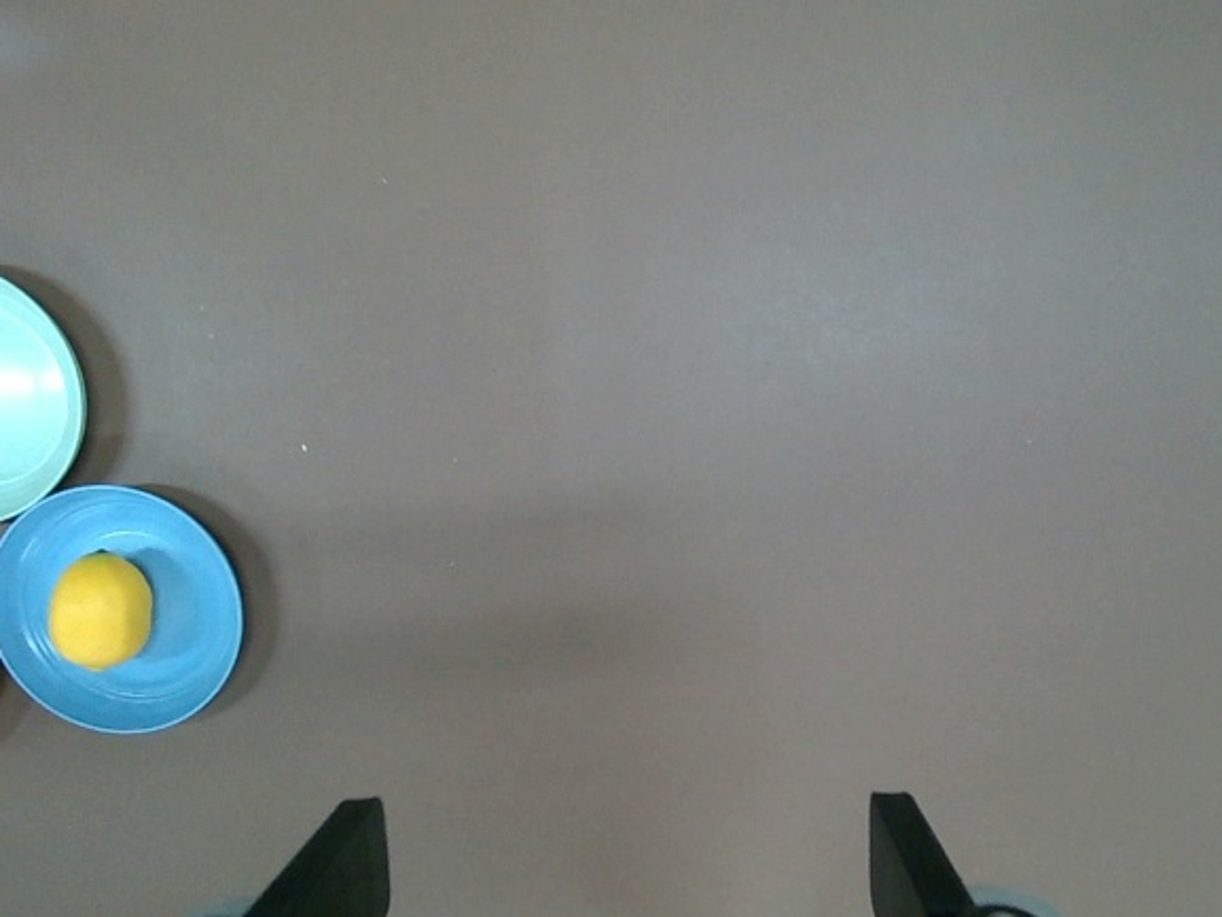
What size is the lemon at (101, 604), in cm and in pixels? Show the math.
Physical size: about 8.7 cm
Edge pixels: (101, 553), (101, 670)
Size in pixels = 670 - 553 = 117 px
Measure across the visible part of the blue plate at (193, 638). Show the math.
Physical size: about 19.7 cm
Edge pixels: (121, 488), (121, 733)
Size in pixels = 733 - 488 = 245 px
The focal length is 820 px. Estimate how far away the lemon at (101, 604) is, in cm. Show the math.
Distance = focal length * physical size / size in pixels = 820 * 8.7 / 117 = 61.0 cm
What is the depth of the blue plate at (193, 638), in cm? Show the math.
Distance = focal length * physical size / size in pixels = 820 * 19.7 / 245 = 65.9 cm
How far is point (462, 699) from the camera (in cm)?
66.4
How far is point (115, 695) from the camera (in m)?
0.65
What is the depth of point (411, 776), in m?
0.67
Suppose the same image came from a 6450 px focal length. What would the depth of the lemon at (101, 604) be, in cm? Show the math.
Distance = focal length * physical size / size in pixels = 6450 * 8.7 / 117 = 479.6 cm
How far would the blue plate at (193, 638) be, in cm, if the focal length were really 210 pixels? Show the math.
Distance = focal length * physical size / size in pixels = 210 * 19.7 / 245 = 16.9 cm
